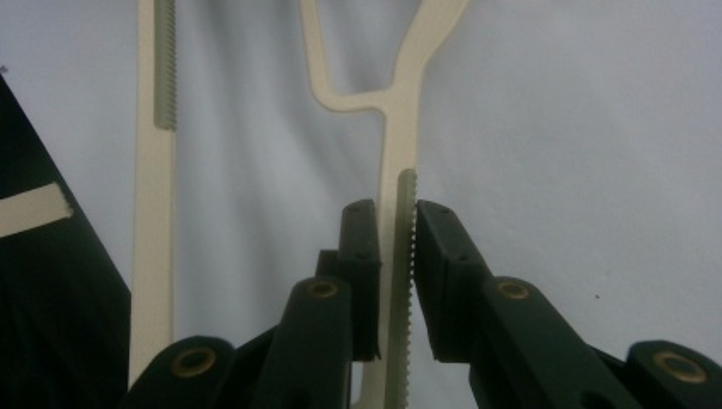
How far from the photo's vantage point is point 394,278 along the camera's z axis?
94 millimetres

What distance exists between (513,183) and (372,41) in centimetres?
8.6

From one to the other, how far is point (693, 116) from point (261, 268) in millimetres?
198

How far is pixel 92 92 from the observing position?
0.507ft

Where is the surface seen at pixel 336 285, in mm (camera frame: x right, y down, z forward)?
(-4, 15, 71)

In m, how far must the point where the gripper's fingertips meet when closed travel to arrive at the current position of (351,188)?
0.05

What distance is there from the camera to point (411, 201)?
0.10 meters

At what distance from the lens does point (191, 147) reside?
0.15 meters

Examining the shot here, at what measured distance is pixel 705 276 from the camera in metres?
0.16

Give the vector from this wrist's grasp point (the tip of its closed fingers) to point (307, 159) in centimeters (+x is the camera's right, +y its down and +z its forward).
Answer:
(-3.1, -2.8, 4.3)

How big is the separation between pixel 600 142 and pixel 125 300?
0.21m

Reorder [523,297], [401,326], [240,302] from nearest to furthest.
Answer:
[523,297], [401,326], [240,302]

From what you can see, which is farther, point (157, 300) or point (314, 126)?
point (314, 126)

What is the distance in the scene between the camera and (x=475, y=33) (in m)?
0.16

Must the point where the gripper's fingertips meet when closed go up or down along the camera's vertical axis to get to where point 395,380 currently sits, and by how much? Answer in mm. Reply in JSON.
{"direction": "down", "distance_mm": 34}

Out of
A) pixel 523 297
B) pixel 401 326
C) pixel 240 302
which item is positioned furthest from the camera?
pixel 240 302

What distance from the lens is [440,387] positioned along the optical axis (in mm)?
148

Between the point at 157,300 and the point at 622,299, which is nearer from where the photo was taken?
the point at 157,300

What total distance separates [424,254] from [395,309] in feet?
0.06

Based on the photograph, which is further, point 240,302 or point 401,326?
point 240,302

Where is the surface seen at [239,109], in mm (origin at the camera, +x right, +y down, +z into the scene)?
(-51, -40, 156)

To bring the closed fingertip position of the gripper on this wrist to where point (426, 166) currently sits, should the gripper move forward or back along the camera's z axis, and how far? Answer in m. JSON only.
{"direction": "forward", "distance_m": 0.044}

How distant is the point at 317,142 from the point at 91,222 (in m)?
0.10

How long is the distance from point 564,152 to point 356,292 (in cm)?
12.9

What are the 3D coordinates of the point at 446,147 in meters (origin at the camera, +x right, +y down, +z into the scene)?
(0.037, -0.025, 0.157)

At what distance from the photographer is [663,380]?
2.03 inches

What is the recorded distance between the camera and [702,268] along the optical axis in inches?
6.14
